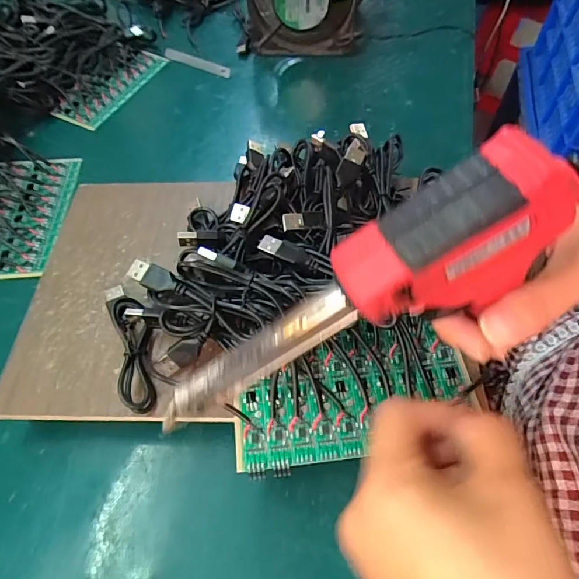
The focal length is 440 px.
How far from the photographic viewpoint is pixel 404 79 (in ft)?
1.629

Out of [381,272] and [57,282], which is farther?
[57,282]

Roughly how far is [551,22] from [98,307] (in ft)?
3.766

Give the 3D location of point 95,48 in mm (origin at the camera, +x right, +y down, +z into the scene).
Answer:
(-223, -277, 505)

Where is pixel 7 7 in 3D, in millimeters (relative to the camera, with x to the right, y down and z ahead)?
(-323, -322, 503)

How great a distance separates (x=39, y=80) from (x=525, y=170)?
49.5cm

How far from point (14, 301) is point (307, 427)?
25.9 centimetres

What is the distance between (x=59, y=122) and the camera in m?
0.466

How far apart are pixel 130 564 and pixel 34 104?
43.8 centimetres

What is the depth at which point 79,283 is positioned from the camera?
0.318 meters

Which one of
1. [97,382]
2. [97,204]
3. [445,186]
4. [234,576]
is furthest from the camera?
[97,204]

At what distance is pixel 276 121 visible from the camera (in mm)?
483

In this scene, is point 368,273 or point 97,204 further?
point 97,204

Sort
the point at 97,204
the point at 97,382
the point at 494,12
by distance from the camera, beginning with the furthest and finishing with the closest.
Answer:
the point at 494,12
the point at 97,204
the point at 97,382

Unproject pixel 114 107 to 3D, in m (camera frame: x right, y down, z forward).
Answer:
(-0.190, -0.198, 0.477)

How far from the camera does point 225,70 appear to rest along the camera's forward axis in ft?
1.670

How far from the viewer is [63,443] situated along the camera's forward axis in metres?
0.287

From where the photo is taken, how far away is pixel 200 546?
9.95 inches

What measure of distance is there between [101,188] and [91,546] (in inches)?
10.30

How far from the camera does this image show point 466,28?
0.541 meters

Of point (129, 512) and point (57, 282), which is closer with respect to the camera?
point (129, 512)

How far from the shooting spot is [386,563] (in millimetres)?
160

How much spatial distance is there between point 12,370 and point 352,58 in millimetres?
477
